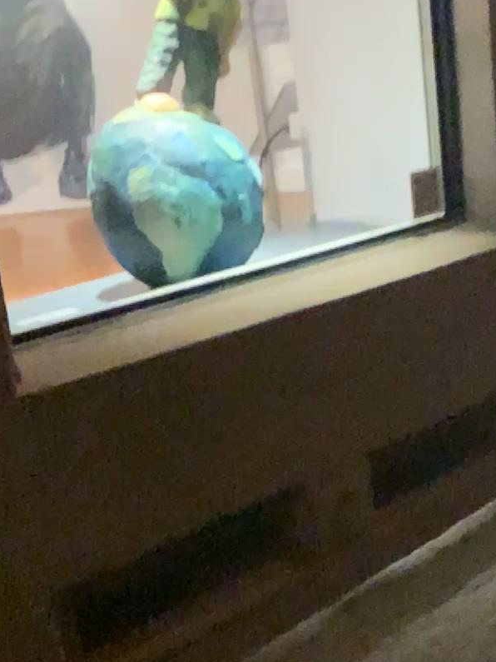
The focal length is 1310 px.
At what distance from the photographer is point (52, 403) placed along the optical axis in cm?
240

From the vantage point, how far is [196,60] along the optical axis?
325cm

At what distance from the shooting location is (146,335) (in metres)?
2.61

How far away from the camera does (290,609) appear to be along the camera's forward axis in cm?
273

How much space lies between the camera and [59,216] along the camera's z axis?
14.0 feet

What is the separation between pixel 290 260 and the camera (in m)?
3.16

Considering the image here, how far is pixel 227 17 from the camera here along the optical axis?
323 centimetres

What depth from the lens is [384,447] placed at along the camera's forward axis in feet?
10.7

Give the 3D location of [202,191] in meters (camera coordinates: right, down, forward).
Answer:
(-0.10, -0.31, 3.06)

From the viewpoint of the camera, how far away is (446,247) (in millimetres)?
3266
